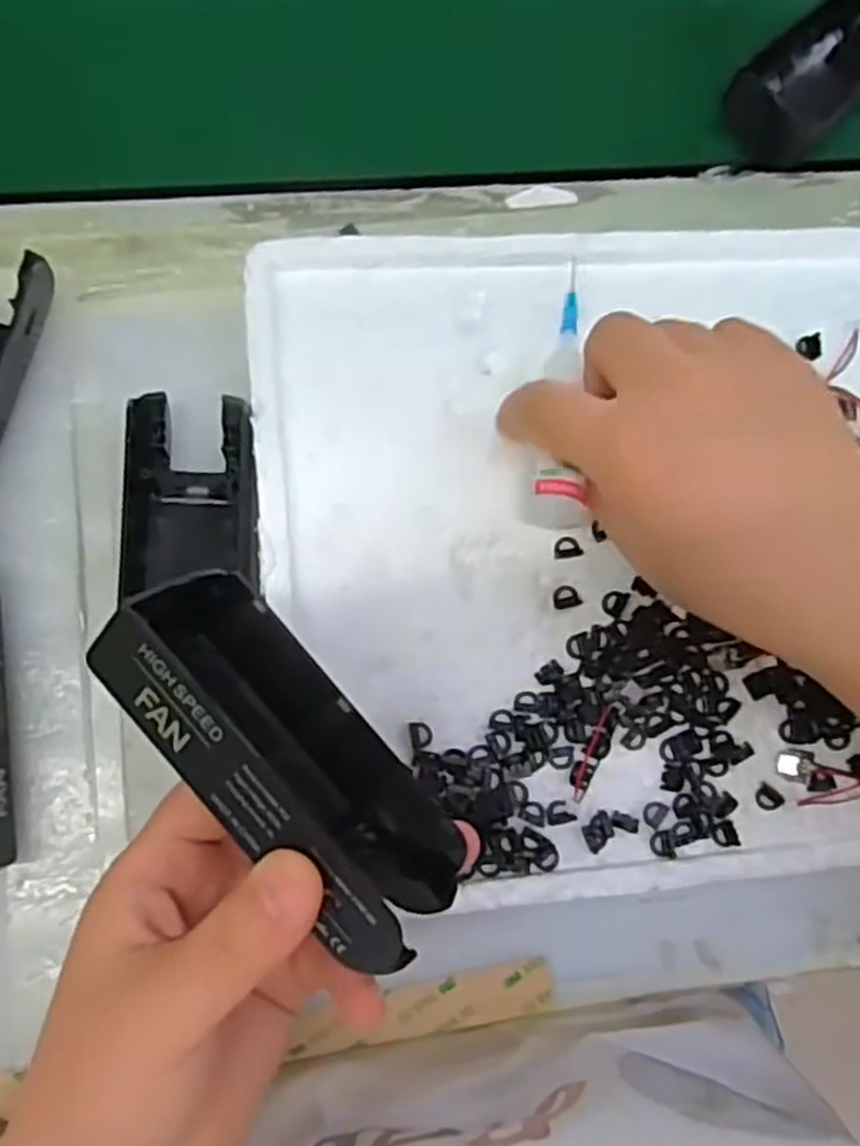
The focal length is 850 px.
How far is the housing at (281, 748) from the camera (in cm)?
22.0
